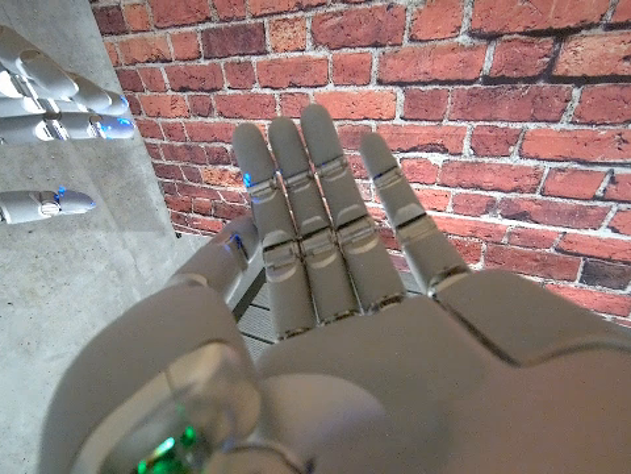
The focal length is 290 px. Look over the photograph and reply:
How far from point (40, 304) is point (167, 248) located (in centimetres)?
46.9

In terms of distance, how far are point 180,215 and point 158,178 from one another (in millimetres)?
153

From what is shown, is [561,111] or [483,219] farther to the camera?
[483,219]

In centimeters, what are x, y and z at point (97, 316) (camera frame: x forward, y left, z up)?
(96.5, 76.6, -25.7)

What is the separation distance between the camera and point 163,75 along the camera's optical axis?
819 mm

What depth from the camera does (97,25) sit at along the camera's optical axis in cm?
80.5

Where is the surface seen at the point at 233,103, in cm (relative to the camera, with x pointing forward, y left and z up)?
(78.7, 22.6, 33.2)

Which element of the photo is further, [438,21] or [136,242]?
[136,242]

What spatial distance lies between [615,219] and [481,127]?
32.2cm

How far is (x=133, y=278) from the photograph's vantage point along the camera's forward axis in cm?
107.7

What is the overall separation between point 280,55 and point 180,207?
689mm

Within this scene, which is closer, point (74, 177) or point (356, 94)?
point (356, 94)

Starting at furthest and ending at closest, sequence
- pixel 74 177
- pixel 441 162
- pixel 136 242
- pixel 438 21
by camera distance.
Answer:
pixel 136 242 > pixel 74 177 > pixel 441 162 > pixel 438 21

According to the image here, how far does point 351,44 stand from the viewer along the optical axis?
0.619 m

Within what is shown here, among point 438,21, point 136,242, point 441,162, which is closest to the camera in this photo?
point 438,21

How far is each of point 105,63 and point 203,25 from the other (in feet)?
1.312

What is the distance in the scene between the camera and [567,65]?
1.757 feet

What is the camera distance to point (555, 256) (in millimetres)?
728

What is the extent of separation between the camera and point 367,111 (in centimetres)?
68.0

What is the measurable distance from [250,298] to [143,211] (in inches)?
36.81

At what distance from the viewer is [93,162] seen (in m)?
0.906

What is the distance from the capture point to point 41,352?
2.667ft

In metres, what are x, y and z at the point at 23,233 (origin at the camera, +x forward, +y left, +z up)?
(0.738, 0.798, 0.008)
